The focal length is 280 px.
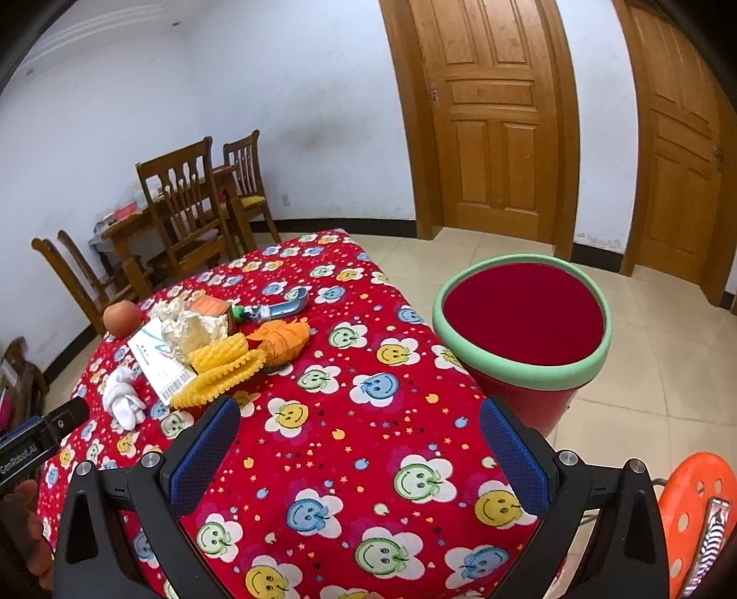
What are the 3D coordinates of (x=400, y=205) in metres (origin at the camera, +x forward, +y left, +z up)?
(1.717, -0.245, 0.695)

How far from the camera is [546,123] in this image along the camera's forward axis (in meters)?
1.068

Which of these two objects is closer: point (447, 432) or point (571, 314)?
point (447, 432)

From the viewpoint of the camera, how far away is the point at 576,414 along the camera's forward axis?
25.71 inches

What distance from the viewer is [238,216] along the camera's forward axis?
1.453m

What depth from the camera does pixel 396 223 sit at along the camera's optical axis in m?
1.800

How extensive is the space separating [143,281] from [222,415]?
1.374 m

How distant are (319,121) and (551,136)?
1462 millimetres

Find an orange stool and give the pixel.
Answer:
(695, 516)

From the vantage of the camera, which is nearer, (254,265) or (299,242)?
(254,265)

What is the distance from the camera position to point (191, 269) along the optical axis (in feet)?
3.912

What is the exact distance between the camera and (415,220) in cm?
172.0

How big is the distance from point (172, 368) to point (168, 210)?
116.3 cm

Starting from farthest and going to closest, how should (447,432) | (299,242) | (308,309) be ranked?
(299,242) > (308,309) > (447,432)

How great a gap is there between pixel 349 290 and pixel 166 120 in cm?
285.7

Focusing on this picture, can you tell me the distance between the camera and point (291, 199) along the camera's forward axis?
212.4 cm

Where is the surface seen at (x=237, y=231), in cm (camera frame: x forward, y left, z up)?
(149.9, 72.1, 48.7)

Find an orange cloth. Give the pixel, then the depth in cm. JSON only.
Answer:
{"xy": [281, 340], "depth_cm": 25.5}

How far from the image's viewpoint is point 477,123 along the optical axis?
4.287ft
